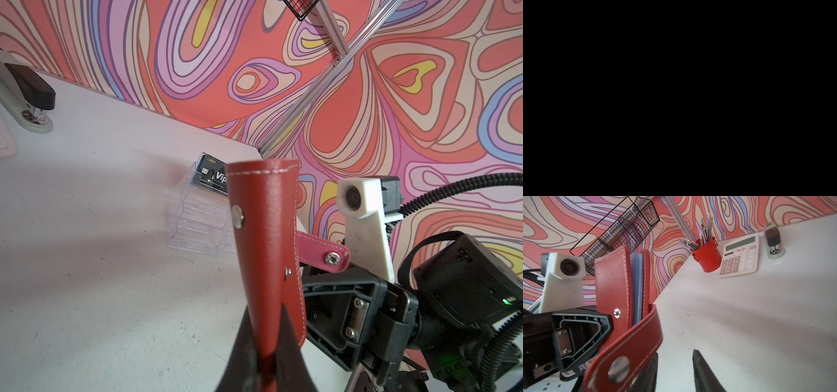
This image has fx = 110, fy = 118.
Left of the end effector or right of it, where's the calculator at <739, 258>? Going by the photo, right.
Determine the axial distance between the fingertips and the calculator at <739, 258>. No need to be exact. 33 centimeters.
